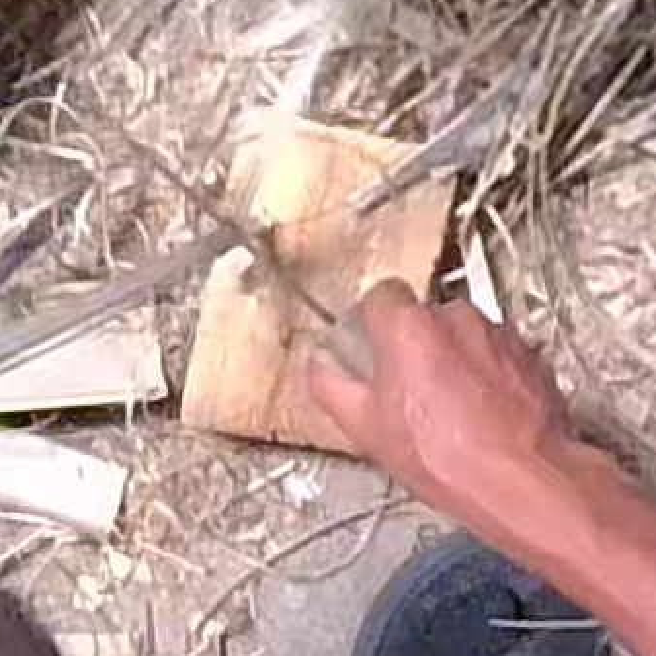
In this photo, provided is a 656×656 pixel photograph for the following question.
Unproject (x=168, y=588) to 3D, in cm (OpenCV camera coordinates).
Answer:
(-8.9, 14.6, 64.6)

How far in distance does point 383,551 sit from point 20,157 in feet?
0.944

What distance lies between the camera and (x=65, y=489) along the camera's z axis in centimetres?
63.6

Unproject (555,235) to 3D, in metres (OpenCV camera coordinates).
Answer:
(0.116, -0.046, 0.648)

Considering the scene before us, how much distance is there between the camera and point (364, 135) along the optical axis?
61.9 cm

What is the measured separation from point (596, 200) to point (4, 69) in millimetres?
326

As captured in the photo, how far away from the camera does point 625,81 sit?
2.091 ft

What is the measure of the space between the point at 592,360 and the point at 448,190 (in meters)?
0.122

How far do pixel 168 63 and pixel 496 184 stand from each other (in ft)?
0.614

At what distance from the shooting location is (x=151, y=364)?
2.086 feet

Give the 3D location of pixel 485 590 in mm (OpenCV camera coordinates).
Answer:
(81, 137, 620)

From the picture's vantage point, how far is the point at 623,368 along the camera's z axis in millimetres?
651

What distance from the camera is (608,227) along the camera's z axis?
0.652 meters

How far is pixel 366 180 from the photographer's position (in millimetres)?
614

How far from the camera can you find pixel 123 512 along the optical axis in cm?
64.0

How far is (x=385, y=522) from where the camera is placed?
64.7cm

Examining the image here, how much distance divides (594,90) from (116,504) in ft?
1.076
